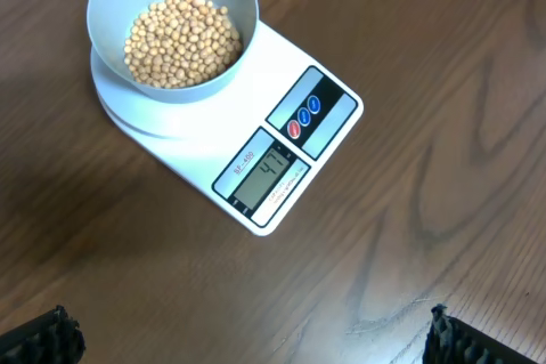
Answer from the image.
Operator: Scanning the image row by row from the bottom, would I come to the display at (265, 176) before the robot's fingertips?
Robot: No
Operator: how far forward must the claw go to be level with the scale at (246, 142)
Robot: ~9.0 inches
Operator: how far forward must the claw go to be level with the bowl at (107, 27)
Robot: ~9.0 inches
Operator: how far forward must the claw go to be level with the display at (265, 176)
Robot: ~8.5 inches
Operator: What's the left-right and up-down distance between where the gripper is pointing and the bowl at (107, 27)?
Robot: Left 4.3 inches, then up 2.8 inches
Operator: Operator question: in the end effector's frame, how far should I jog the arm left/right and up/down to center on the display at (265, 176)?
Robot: Right 0.3 inches, then down 1.6 inches
